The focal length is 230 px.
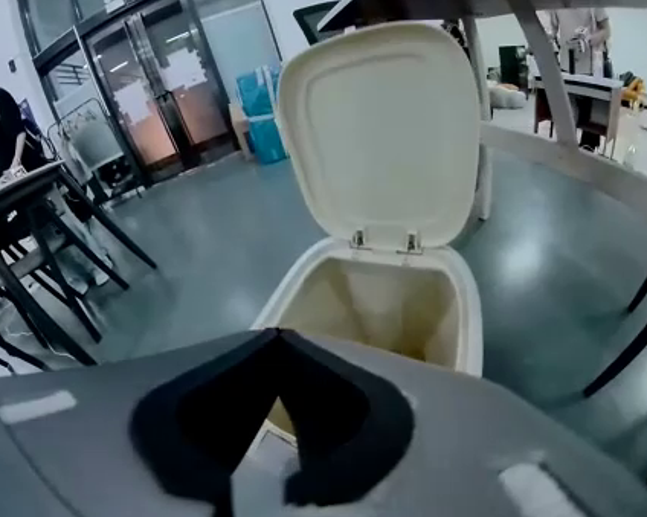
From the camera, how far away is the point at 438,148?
191 mm

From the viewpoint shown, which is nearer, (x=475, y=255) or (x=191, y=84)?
(x=475, y=255)

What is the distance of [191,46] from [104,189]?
8.195 feet

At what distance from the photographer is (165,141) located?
251.8 centimetres

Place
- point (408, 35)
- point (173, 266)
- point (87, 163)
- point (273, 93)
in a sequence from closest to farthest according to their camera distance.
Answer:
1. point (408, 35)
2. point (173, 266)
3. point (273, 93)
4. point (87, 163)

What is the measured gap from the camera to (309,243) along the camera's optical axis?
1062mm

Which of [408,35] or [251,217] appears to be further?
[251,217]

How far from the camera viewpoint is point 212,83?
2.285 m

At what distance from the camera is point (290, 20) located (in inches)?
74.80

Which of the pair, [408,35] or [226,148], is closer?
[408,35]

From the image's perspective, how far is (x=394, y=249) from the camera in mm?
296

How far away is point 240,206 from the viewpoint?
4.971 feet

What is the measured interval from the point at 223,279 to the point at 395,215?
87.7 centimetres

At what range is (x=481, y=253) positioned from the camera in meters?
0.771

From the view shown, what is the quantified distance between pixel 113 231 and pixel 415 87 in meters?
1.286

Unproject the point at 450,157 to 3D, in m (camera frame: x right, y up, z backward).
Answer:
(0.120, 0.087, -0.191)

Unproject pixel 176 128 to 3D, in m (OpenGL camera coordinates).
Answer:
(-2.044, 1.799, -2.477)

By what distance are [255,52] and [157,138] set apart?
1872 mm

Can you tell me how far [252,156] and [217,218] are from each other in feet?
4.408

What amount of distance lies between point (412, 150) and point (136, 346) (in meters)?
1.064

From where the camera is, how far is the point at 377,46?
5.45 inches

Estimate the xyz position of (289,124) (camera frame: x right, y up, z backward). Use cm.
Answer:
(-3.3, 14.1, -21.5)

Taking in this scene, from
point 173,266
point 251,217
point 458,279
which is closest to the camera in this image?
point 458,279
